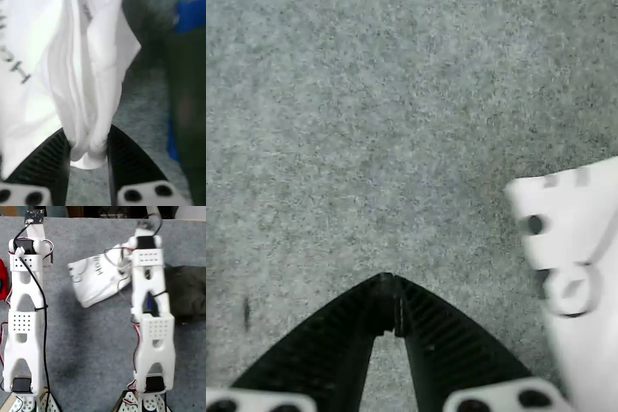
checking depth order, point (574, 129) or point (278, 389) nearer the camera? The nearer one is point (278, 389).
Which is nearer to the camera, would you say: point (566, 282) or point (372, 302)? Point (372, 302), I think.
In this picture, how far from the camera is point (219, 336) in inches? Depth: 7.6 inches.
